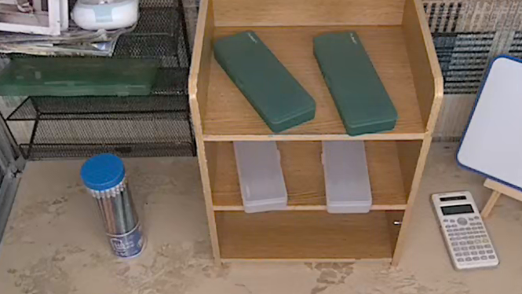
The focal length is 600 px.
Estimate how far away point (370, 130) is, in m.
0.807
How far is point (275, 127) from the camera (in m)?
0.805
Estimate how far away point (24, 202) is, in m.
1.161
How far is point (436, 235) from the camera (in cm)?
109.4
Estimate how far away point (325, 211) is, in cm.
91.0
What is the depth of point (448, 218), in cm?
110.4
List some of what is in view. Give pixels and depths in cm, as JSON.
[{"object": "white pencil case", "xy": [261, 178], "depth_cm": 93.3}, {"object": "white calculator", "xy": [465, 233], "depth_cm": 107.6}, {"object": "wooden three-tier shelf", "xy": [304, 103], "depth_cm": 81.8}]
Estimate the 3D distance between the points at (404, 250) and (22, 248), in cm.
69.1
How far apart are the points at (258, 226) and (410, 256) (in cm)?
27.4
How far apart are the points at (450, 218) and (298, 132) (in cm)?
43.7
